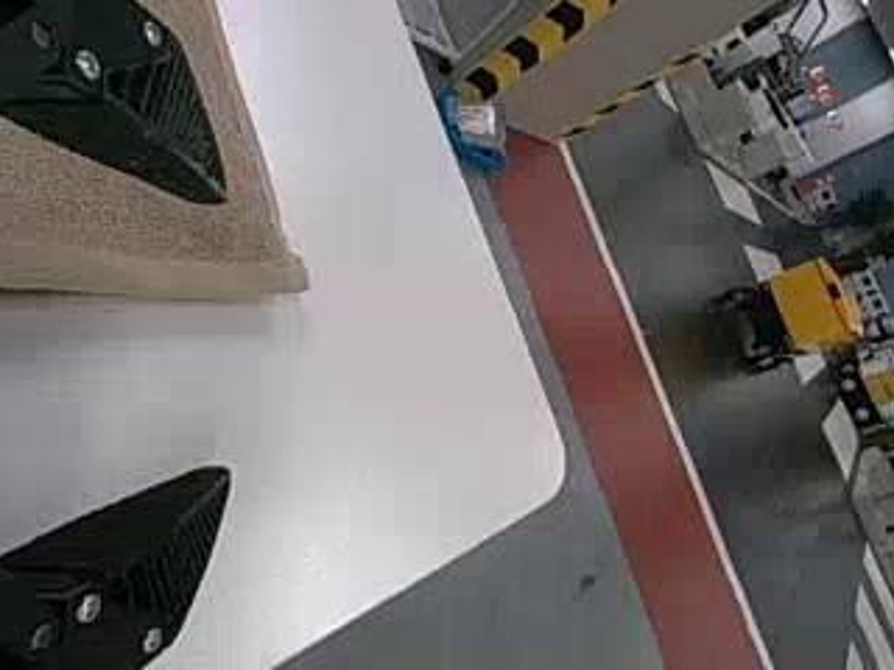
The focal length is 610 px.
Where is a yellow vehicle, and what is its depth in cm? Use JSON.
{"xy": [797, 314], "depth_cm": 408.2}
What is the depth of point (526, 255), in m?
2.329
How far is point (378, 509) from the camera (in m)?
0.273
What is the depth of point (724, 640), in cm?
240.1
